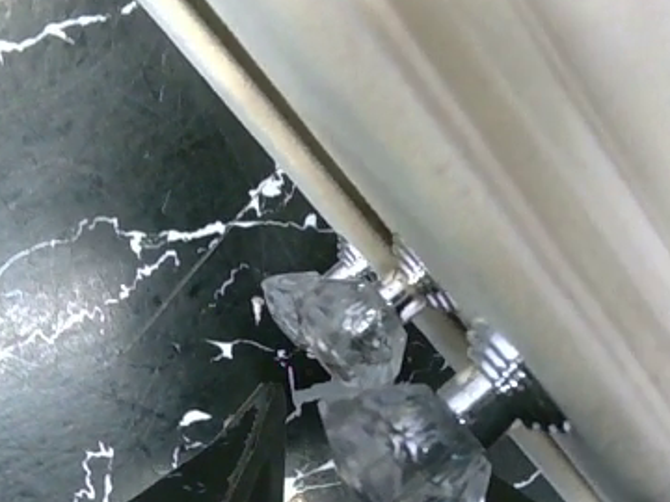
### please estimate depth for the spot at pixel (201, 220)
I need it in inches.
5.7 inches.

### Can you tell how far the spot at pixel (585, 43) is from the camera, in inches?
Estimated at 5.6 inches.

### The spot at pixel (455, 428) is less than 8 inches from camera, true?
yep

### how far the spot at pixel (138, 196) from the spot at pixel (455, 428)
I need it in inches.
Approximately 3.2 inches.

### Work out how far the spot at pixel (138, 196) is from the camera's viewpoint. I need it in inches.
Close to 5.6 inches.

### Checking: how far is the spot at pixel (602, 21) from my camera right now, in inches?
About 5.6 inches.

